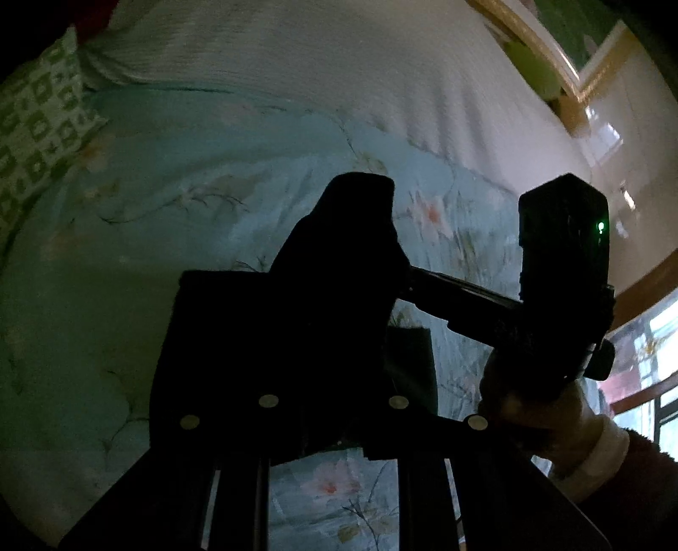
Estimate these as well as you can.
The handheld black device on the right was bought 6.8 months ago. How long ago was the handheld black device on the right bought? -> It was bought 6.8 months ago.
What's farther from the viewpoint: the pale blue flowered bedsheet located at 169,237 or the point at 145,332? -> The pale blue flowered bedsheet located at 169,237
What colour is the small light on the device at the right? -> The small light is green.
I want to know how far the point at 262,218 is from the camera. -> Approx. 300 mm
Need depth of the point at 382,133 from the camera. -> Approx. 422 mm
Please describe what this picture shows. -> A dim, wide-angle view shows dark objects in silhouette over a bed with a floral sheet, with a hand holding a black device on the right and a bright window behind it.
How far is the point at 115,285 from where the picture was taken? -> Approx. 199 mm
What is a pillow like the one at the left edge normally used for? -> It is normally used to rest the head on while lying down.
